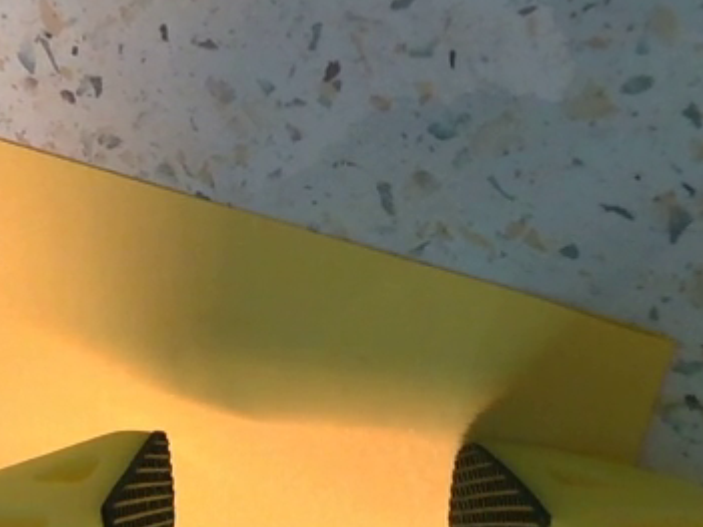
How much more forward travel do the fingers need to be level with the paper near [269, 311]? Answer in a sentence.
I'd say 1.0 cm.
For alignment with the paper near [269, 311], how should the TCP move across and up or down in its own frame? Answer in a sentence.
Shift 0.7 cm left and 1.5 cm up.
